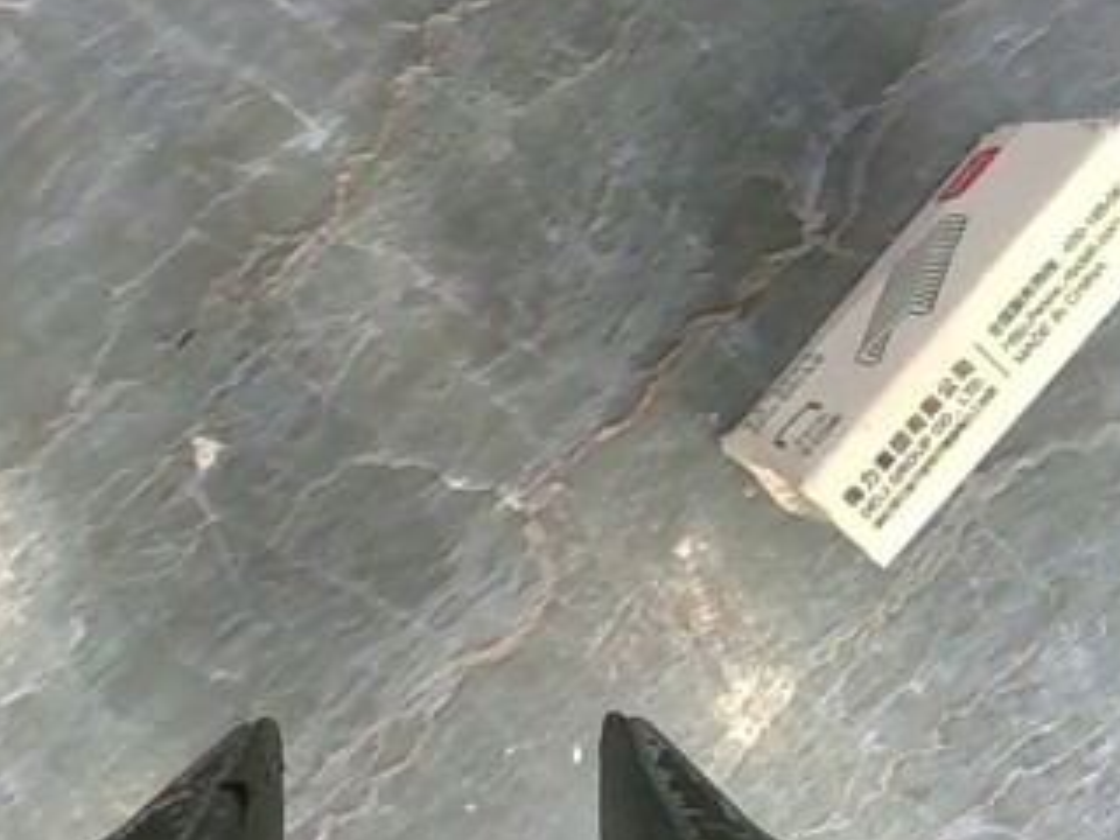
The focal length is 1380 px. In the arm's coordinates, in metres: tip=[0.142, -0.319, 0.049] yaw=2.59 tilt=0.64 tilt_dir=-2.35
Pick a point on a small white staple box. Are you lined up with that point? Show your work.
Small white staple box: pixel (1058, 211)
Spot straight below the gripper: (390, 662)
Error right in the image ~ 0.072 m
Error up in the image ~ 0.058 m
Image right, in the arm's axes = (cos(yaw), sin(yaw)) = (cos(2.59), sin(2.59)) = (-0.852, 0.524)
Image up, in the arm's axes = (-sin(yaw), cos(yaw)) = (-0.524, -0.852)
Move = error right * image right + error up * image up = 0.072 * (-0.852, 0.524) + 0.058 * (-0.524, -0.852) = (-0.092, -0.012) m
Goal = tip + move = (0.142, -0.319) + (-0.092, -0.012) = (0.050, -0.331) m
Distance to move = sqrt((-0.092)**2 + (-0.012)**2) = 0.093 m
Lined up (within 0.02 m)? 0.093 >= 0.02, so no
